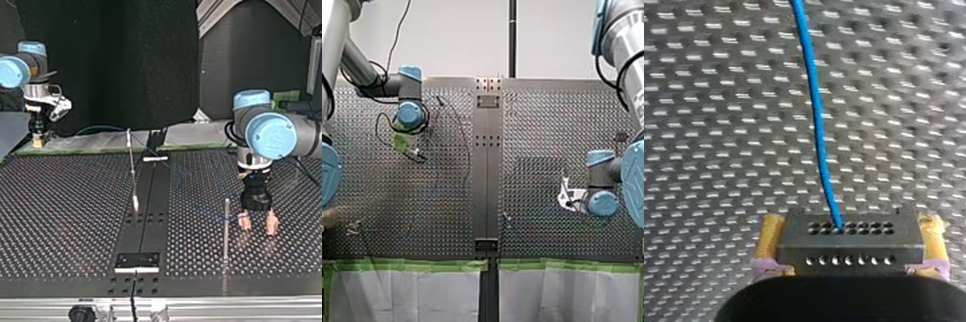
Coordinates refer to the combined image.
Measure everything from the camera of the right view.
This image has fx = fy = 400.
**Identify the one closer to the camera: the connector seen at 850,244 or point 664,93. Return JSON.**
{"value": "connector seen at 850,244"}

**Identify the one closer to the camera: point 874,231 or point 877,50. Return JSON.**
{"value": "point 874,231"}

**Identify the one closer to the camera: point 753,34 or point 796,174. Return JSON.**
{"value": "point 753,34"}

**Identify the one closer to the camera: point 746,216 or point 713,36. Return JSON.**
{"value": "point 713,36"}

